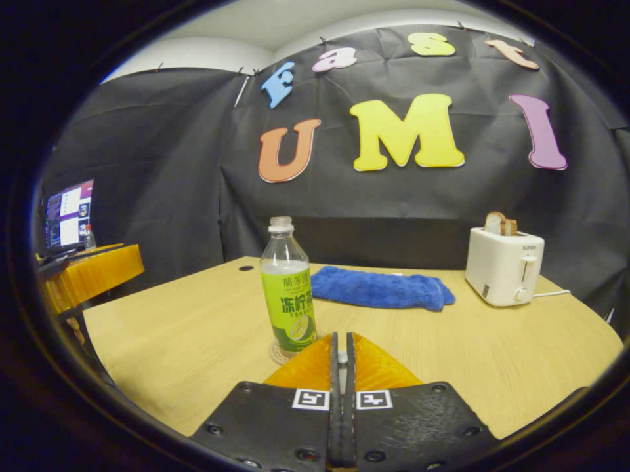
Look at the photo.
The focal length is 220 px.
The camera sees the surface at <311, 195> at a depth of 77.0 cm.
In this image, the depth of the surface at <312, 95> is roughly 76.1 cm.
The depth of the surface at <249, 240> is 100.6 cm.
The estimated depth of the surface at <451, 290> from the camera is 41.8 cm.
